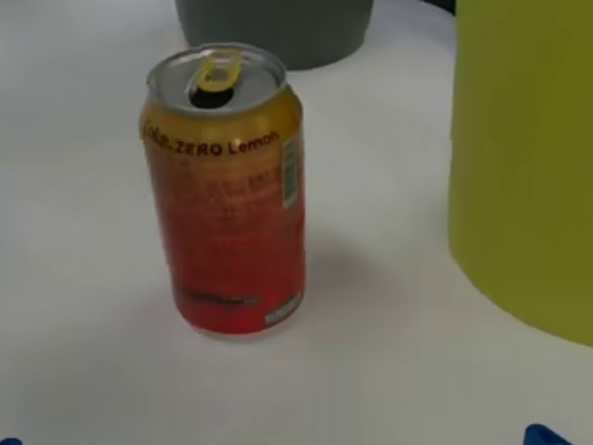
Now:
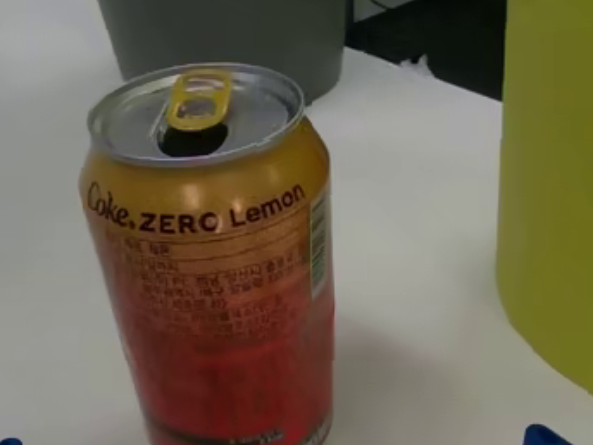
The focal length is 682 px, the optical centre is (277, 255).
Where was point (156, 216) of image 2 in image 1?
[184, 143]
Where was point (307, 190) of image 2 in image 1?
[281, 135]
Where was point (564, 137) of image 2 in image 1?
[478, 113]
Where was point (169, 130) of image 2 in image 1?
[197, 89]
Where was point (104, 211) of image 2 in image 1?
[153, 136]
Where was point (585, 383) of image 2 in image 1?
[490, 296]
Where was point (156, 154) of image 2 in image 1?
[187, 105]
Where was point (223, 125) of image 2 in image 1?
[231, 89]
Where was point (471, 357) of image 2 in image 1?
[413, 271]
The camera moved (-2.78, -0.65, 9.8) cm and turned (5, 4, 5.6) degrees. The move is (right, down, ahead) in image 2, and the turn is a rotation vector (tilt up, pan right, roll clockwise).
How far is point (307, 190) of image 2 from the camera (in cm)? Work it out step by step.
Same point in image 1: (281, 135)
Lens distortion: small
Corrected for the turn = (281, 135) rotated by (-5, -4, -5.6) degrees = (225, 198)
Shift in x = 225 − 307 = -82 px
Pixels from centre = 225 − 277 = -52 px
Depth = (focal length × move right − pixels from centre × move ahead) / shift = (682 × (-2.78) − (-52) × 9.8) / (-82) = (-1895.96 − (-509.6)) / (-82) = -1386.36 / (-82) = 16.9 cm
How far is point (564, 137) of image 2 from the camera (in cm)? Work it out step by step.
Same point in image 1: (478, 113)
Lens distortion: small
Corrected for the turn = (478, 113) rotated by (-5, -4, -5.6) degrees = (413, 160)
Shift in x = 413 − 564 = -151 px
Pixels from centre = 413 − 277 = 136 px
Depth = (focal length × move right − pixels from centre × move ahead) / shift = (682 × (-2.78) − 136 × 9.8) / (-151) = (-1895.96 − 1332.8) / (-151) = -3228.76 / (-151) = 21.4 cm
